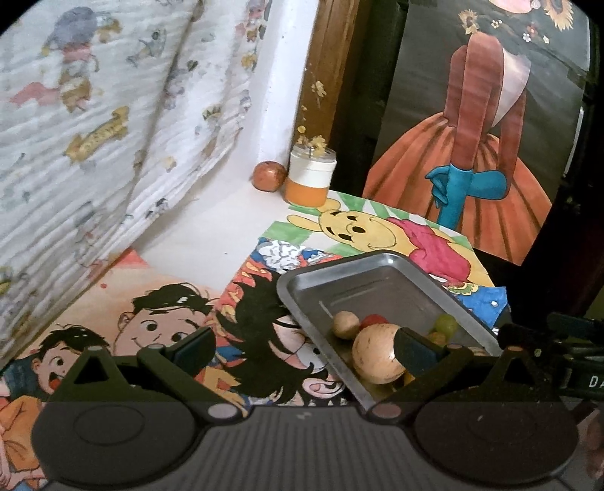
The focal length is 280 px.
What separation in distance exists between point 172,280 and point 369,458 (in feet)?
0.942

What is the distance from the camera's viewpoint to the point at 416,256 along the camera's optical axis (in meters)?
0.430

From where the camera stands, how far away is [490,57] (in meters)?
0.471

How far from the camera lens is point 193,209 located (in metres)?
0.402

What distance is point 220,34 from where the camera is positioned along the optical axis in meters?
0.252

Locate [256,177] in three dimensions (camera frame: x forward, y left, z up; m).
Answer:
(0.527, 0.093, 0.166)

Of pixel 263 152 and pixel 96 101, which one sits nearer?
pixel 96 101

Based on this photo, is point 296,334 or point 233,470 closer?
point 233,470

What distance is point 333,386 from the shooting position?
21.8cm

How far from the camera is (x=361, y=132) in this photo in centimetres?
70.0

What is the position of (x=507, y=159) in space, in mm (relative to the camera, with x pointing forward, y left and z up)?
(599, -573, 291)

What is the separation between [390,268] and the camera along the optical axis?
1.245ft

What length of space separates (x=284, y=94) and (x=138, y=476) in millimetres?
611

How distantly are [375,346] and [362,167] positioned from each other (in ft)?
2.129

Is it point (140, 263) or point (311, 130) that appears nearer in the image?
point (140, 263)

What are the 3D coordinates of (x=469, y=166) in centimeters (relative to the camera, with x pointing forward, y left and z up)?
(65.0, -46.0, 26.6)

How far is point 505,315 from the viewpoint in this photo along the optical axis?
31.6 centimetres

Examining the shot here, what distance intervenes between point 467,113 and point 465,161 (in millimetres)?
137

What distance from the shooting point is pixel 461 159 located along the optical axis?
650 millimetres

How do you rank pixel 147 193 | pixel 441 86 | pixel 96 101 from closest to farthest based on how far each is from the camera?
pixel 96 101 → pixel 147 193 → pixel 441 86

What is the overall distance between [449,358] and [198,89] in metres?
0.353

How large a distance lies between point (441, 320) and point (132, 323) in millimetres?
318

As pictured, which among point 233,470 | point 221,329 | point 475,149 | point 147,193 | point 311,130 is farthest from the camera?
point 475,149
